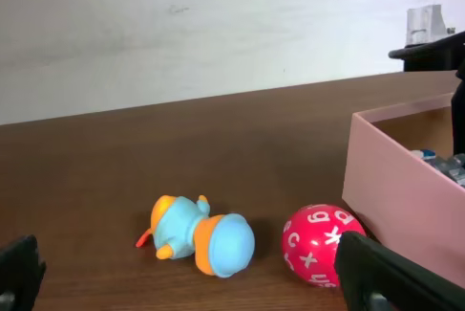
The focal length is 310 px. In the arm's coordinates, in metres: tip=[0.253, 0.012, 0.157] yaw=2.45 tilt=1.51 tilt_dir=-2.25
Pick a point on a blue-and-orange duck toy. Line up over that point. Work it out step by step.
Blue-and-orange duck toy: pixel (217, 237)
Spot straight below the gripper: below the picture
Offset right in the picture: about 0.003 m
Offset up in the picture: about 0.114 m
Picture right, in the arm's axes = (cos(yaw), sin(yaw)) = (cos(2.45), sin(2.45)) = (-0.770, 0.638)
Picture up, in the arm's axes = (-sin(yaw), cos(yaw)) = (-0.638, -0.770)
Move = offset right * picture right + offset up * picture up = 0.003 * (-0.770, 0.638) + 0.114 * (-0.638, -0.770) = (-0.075, -0.086) m
Target = tip + move = (0.253, 0.012) + (-0.075, -0.086) = (0.178, -0.074) m
Length of the move = sqrt((-0.075)^2 + (-0.086)^2) = 0.114 m
Lined up already (within 0.02 m)? 0.114 >= 0.02, so no
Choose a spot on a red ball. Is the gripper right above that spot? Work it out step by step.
Red ball: pixel (315, 226)
Spot straight below the gripper: below the picture
Offset right in the picture: about 0.080 m
Offset up in the picture: about 0.108 m
Picture right, in the arm's axes = (cos(yaw), sin(yaw)) = (cos(2.45), sin(2.45)) = (-0.770, 0.638)
Picture up, in the arm's axes = (-sin(yaw), cos(yaw)) = (-0.638, -0.770)
Move = offset right * picture right + offset up * picture up = 0.080 * (-0.770, 0.638) + 0.108 * (-0.638, -0.770) = (-0.131, -0.032) m
Target = tip + move = (0.253, 0.012) + (-0.131, -0.032) = (0.122, -0.020) m
Length of the move = sqrt((-0.131)^2 + (-0.032)^2) = 0.135 m
Lined up (within 0.02 m)? 0.135 >= 0.02, so no
